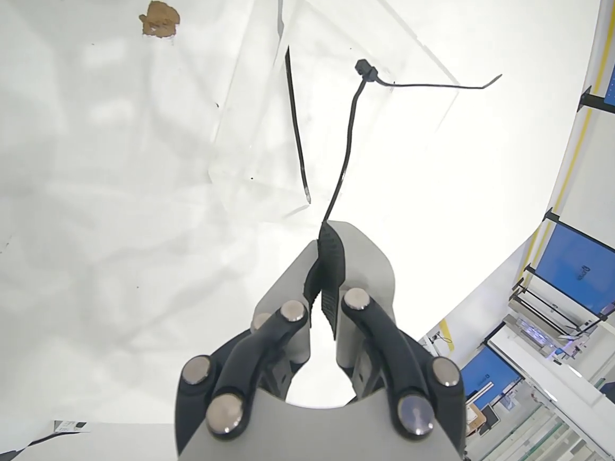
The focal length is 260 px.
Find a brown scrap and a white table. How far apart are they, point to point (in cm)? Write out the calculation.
Brown scrap: at (160, 19), depth ≈ 9.3 cm
White table: at (96, 170), depth ≈ 11.0 cm
Offset in the image plane ≈ 6.6 cm
Depth offset = 11.0 - 9.3 = 1.7 cm
Total distance = √(offset in the image plane² + depth offset²) = √(6.6² + 1.7²) = 6.8 cm
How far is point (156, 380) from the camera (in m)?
0.202
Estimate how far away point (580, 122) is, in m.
1.807
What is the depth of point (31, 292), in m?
0.121
